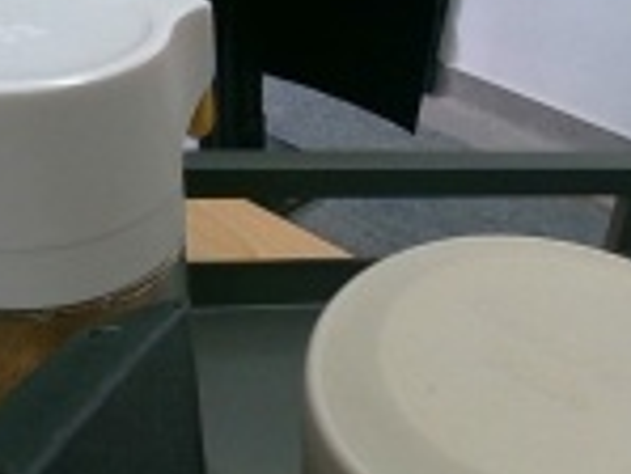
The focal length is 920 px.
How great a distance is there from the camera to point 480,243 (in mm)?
110

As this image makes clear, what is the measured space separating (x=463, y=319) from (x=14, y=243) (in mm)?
97

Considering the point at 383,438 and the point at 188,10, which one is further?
the point at 188,10

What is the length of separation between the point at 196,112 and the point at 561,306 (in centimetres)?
11.3

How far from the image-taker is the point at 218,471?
0.808 feet

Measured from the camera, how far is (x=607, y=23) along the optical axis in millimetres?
1856

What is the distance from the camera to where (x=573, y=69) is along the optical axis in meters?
1.945

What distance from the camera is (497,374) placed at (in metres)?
0.092

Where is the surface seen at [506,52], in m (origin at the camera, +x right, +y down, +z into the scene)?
(0.423, -0.406, 2.026)

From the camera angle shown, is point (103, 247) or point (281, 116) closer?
point (103, 247)

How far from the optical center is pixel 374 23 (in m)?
1.542

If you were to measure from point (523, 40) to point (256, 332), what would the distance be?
1.817 m

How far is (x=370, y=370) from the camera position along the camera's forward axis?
0.093 meters

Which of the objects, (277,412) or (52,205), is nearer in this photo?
(52,205)

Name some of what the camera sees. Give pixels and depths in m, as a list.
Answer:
- round-lidded jar (544,450): 0.084 m
- flip-cap jar (23,158): 0.160 m

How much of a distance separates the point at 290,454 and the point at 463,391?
169 mm

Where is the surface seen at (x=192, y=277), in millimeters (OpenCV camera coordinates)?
(-37, 13, 298)

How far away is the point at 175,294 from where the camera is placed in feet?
0.647
